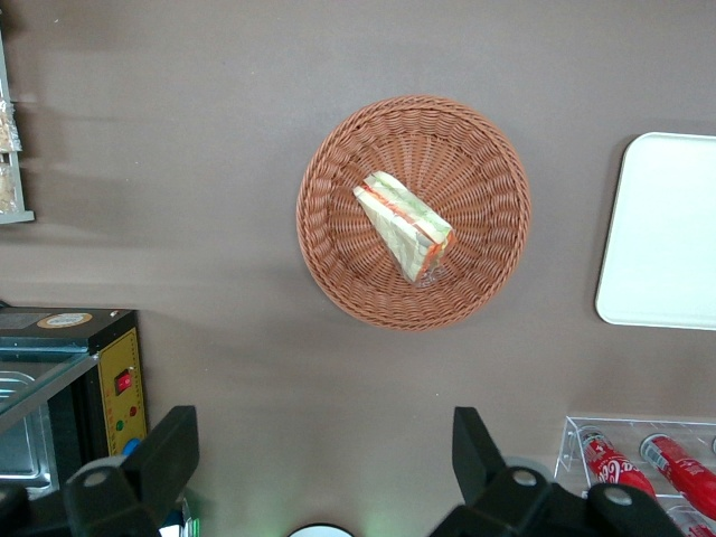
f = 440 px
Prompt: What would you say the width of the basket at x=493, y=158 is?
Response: roughly 28.9 centimeters

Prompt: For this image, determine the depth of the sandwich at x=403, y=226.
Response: roughly 48.9 centimeters

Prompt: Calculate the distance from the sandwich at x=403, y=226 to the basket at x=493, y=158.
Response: roughly 15.9 centimeters

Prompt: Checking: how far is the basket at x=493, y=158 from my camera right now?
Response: roughly 54.1 centimeters

